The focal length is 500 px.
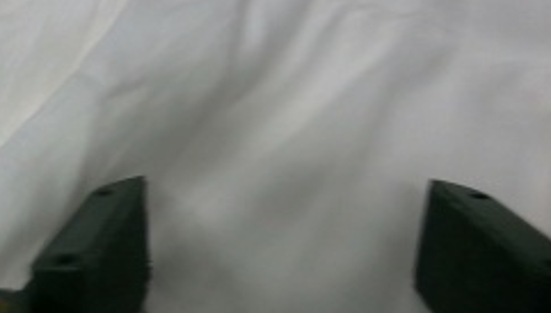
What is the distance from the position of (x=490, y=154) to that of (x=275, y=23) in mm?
71

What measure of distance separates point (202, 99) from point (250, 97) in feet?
0.044

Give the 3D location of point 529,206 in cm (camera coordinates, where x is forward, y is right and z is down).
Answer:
(12.5, 6.2, 1.2)

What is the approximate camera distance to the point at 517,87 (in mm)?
148

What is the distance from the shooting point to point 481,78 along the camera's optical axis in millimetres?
150

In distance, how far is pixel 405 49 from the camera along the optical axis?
0.498 ft

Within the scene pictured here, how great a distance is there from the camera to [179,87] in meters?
0.139

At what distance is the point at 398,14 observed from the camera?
15.9 cm

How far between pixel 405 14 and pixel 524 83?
0.131ft

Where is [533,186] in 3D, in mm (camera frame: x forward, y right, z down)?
(134, 67, 8)

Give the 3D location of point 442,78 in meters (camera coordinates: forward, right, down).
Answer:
(0.149, 0.048, -0.022)

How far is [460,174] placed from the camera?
13.4 centimetres

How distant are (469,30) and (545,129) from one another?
3.8 centimetres

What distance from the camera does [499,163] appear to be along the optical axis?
0.450 ft

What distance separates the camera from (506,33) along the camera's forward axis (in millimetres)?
158

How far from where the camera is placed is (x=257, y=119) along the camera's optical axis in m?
0.139
